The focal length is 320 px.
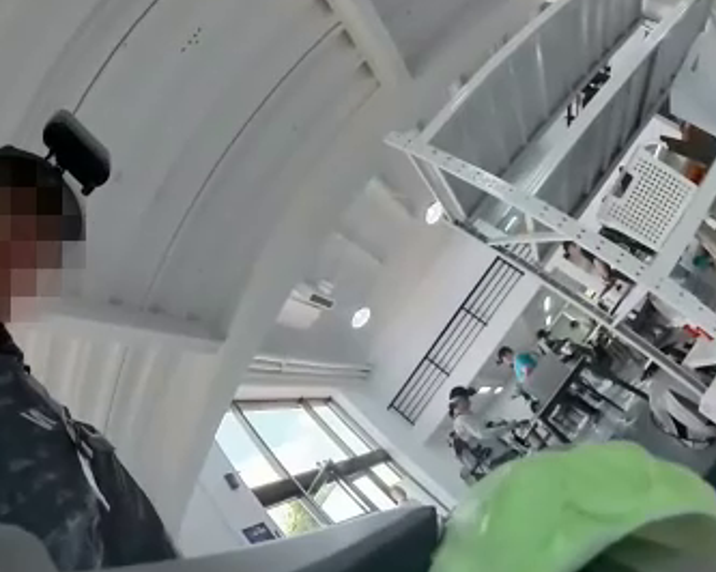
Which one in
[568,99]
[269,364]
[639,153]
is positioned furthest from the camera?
[269,364]

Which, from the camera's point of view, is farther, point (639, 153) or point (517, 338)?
point (517, 338)

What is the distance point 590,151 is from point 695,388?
1.034 m

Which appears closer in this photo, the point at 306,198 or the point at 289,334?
the point at 306,198

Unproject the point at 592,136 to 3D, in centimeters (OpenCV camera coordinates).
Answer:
(77.5, -58.3, 93.4)

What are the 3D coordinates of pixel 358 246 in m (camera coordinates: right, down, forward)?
(-0.011, -0.796, 6.768)

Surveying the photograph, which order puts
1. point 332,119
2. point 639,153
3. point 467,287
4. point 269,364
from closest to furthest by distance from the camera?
1. point 639,153
2. point 332,119
3. point 269,364
4. point 467,287

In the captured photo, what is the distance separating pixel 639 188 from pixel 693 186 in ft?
0.501

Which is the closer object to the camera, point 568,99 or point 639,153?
point 639,153

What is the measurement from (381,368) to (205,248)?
20.138ft

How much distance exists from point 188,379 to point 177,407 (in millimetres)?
243

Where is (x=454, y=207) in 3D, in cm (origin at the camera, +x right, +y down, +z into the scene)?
(41.9, -36.7, 144.1)

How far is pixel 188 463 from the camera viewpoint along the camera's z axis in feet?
7.167

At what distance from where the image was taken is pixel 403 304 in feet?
24.491

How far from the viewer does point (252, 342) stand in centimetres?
212.3

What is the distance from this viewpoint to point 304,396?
21.407 ft

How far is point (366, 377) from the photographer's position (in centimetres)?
773.9

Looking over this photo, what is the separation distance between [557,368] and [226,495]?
11.569 ft

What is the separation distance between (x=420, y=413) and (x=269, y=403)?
10.444ft

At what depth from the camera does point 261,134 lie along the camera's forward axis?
179.3 cm

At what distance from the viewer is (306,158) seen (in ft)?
6.619

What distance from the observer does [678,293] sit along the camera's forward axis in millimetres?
522

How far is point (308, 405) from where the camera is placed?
20.885ft
